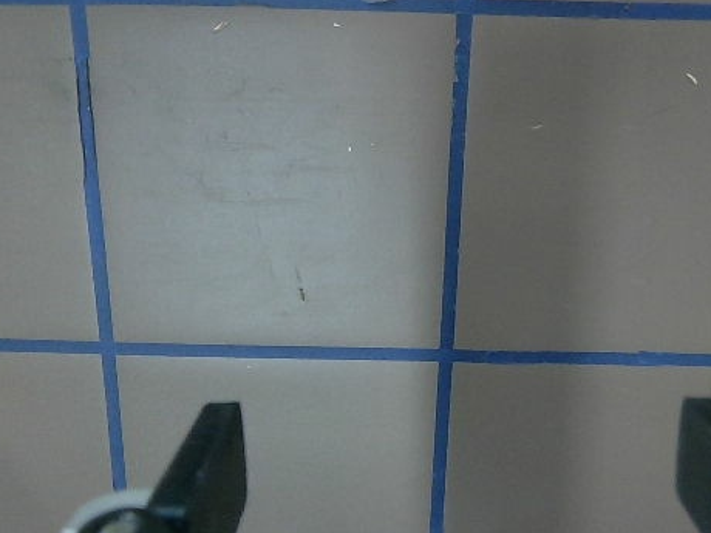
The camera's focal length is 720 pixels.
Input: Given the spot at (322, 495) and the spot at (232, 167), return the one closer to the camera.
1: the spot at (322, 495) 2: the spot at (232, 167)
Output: 2: the spot at (232, 167)
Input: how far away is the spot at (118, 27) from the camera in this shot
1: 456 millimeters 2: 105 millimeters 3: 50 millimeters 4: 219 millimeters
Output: 1: 456 millimeters
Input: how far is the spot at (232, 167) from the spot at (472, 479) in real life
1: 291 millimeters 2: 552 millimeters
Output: 1: 291 millimeters
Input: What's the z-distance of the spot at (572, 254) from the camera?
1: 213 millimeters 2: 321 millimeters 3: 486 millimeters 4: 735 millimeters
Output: 3: 486 millimeters
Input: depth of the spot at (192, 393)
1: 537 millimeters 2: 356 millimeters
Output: 1: 537 millimeters
